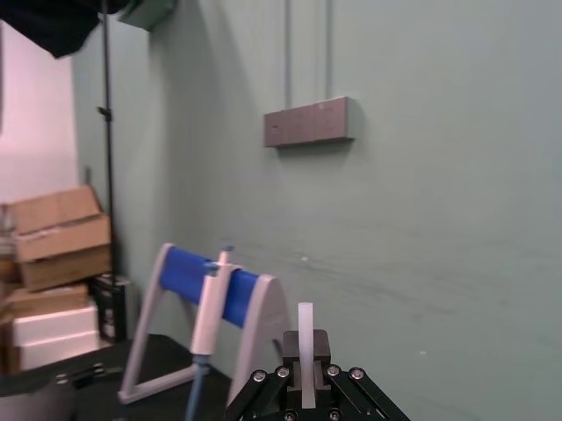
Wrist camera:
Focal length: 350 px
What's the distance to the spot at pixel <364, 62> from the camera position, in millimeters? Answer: Looks like 730 mm.
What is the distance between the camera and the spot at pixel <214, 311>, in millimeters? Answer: Close to 453 mm.
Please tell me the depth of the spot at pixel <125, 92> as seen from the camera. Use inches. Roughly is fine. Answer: Looks like 65 in.
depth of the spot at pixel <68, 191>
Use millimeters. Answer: Depth: 1669 mm.
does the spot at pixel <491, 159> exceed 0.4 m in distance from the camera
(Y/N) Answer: Y.
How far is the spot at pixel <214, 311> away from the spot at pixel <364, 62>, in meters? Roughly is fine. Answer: It's about 0.59 m.
